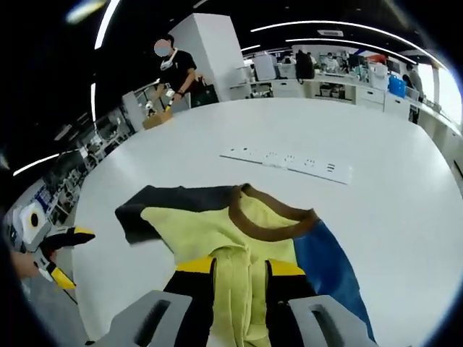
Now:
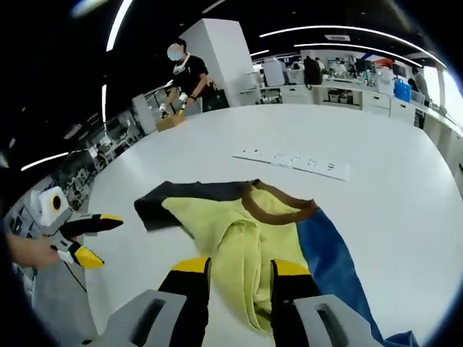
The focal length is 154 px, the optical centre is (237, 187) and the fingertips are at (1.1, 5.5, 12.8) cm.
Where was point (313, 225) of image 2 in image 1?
[313, 241]
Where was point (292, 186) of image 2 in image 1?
[287, 190]
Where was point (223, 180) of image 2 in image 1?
[209, 184]
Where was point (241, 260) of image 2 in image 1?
[227, 293]
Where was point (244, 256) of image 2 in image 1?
[231, 288]
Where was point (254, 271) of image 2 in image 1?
[243, 305]
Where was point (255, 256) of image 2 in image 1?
[245, 287]
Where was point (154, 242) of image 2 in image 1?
[136, 255]
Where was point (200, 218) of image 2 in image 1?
[179, 234]
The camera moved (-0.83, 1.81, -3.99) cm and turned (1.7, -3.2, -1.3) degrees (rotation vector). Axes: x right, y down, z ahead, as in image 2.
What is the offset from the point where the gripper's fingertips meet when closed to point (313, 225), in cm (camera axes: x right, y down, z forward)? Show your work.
Same point in image 1: (313, 241)
Lens distortion: too large to triangulate
Depth by eye ≈ 19.3 cm
Right of the camera ≈ 10.7 cm
Down from the camera ≈ 5.4 cm
From the fingertips = (right, down, depth) - fingertips = (10.7, 5.4, 19.3) - (1.1, 5.5, 12.8) = (9.6, -0.1, 6.5) cm
Between the fingers? no
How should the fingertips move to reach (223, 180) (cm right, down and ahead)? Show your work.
Same point in image 1: (209, 184)
Lens distortion: small
Without the rotation = (209, 184) rotated by (-1.7, 3.2, 1.3) degrees = (218, 188)
Shift in y = 188 - 180 = 8 px, too small to triangulate
Depth by eye ≈ 34.9 cm
Right of the camera = (x - centre x) · depth / focal length = (223 - 237) · 34.9 / 154 = -3.2 cm
Down from the camera = (y - centre y) · depth / focal length = (180 - 187) · 34.9 / 154 = -1.6 cm
From the fingertips = (right, down, depth) - fingertips = (-3.2, -1.6, 34.9) - (1.1, 5.5, 12.8) = (-4.3, -7.1, 22.1) cm
Between the fingers? no
